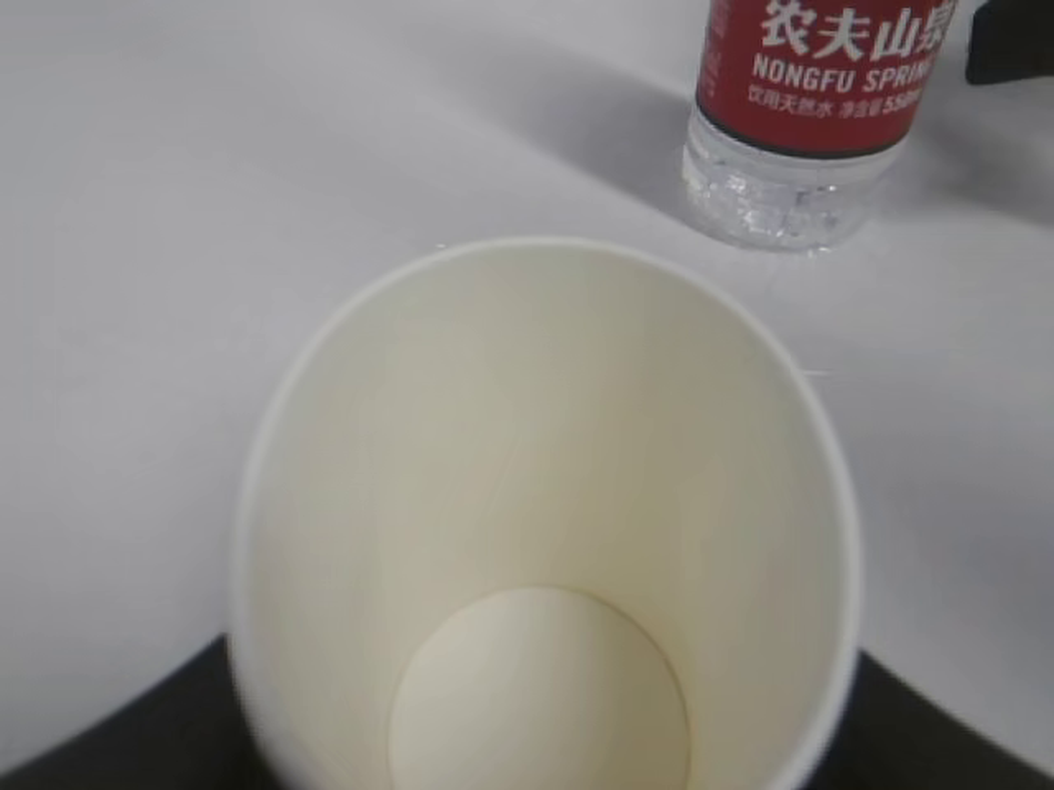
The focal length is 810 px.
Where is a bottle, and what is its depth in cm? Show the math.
Location: (811, 83)
Opposite edges: (696, 94), (907, 133)
Span in pixels = sqrt((907 - 696)^2 + (133 - 94)^2) = 215 px
Actual span ≈ 5.9 cm
Distance from the camera = focal length * actual span / span in pixels = 810 * 5.9 / 215 = 22.2 cm
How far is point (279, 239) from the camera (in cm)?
25.3
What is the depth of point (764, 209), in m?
0.24
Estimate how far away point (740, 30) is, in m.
0.22
